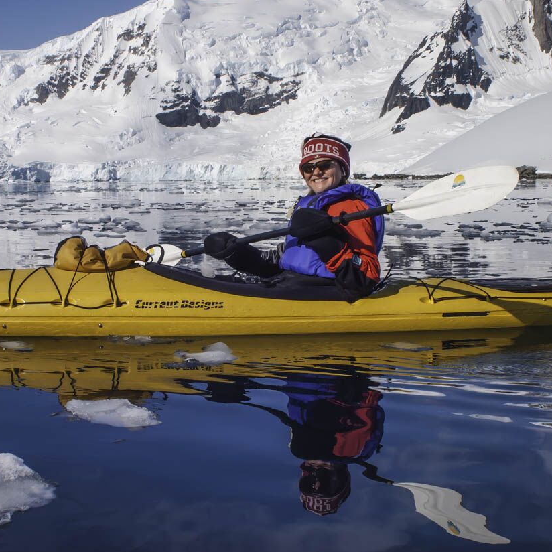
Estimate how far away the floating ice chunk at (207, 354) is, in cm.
414.8
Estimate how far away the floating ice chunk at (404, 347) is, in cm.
438.9
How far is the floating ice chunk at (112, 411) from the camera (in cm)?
307.0
